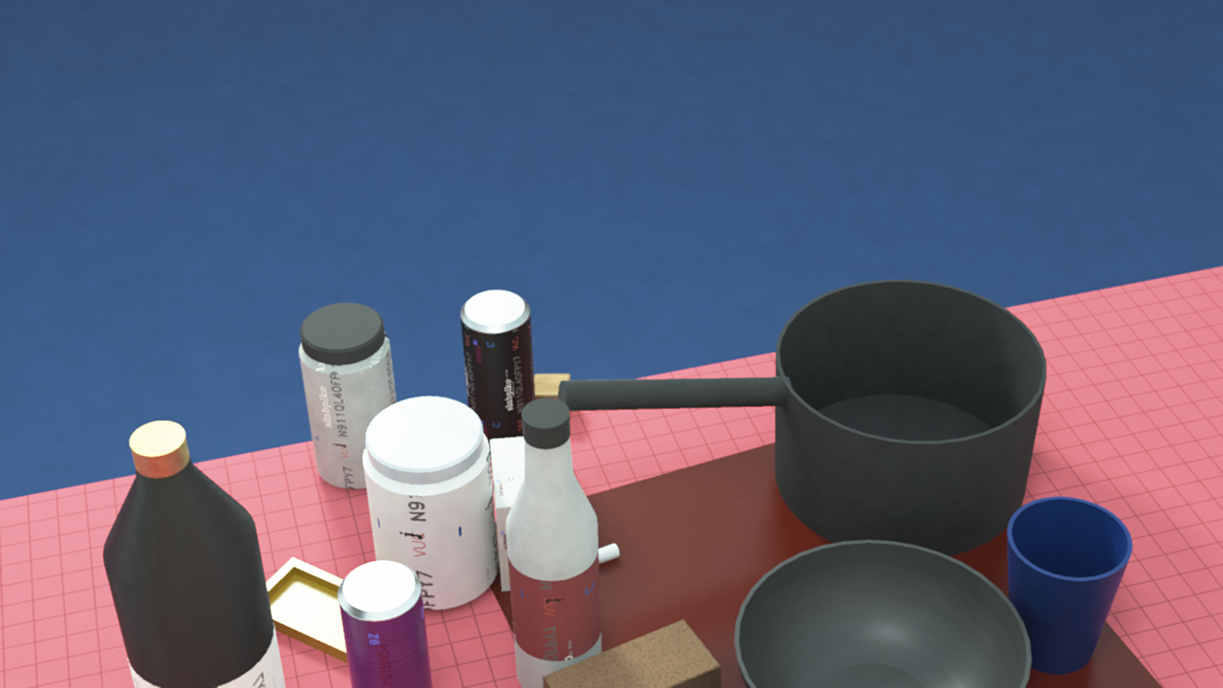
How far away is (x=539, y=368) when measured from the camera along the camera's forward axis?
2896mm

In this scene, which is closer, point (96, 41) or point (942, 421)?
point (942, 421)

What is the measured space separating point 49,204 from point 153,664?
2.364 metres

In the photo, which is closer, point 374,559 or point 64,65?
point 374,559

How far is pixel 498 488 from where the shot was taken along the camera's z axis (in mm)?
1340

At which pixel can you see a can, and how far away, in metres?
(498, 361), 1.429 metres

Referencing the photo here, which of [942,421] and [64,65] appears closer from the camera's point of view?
[942,421]

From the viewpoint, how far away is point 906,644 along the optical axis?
1311 mm

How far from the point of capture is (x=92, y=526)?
56.80 inches

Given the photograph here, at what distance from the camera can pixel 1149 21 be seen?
375.2cm

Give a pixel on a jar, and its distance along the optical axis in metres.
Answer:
(344,386), 1.400 metres

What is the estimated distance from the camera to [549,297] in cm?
304.4

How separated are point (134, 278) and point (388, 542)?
1.910 m

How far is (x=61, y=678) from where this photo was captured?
1317mm

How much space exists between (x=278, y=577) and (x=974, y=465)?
511 millimetres

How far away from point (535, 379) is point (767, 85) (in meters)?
2.146

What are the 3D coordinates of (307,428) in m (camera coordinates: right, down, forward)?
(-0.452, 0.126, 2.792)

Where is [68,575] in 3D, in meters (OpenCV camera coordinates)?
(-0.404, 0.172, 1.400)

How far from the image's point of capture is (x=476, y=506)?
1.316 metres
